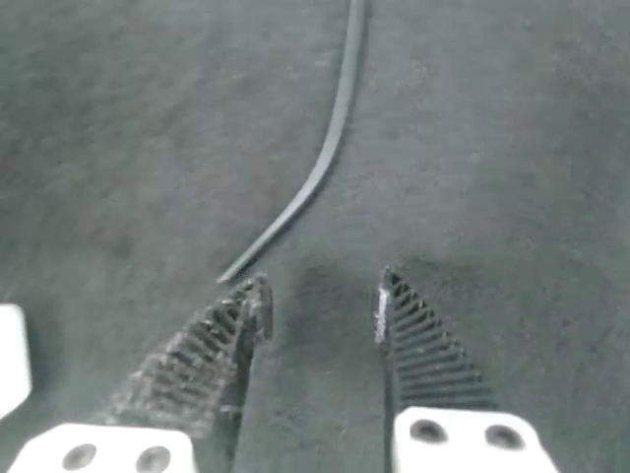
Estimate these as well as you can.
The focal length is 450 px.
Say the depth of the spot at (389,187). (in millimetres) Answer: 139 mm.
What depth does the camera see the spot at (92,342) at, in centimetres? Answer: 13.9 cm.
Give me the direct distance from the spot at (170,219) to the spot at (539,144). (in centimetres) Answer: 11.7 cm.
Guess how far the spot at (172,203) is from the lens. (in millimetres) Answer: 137 mm.
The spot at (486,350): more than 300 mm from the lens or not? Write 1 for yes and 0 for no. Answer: 0
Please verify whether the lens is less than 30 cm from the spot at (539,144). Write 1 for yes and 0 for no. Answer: 1
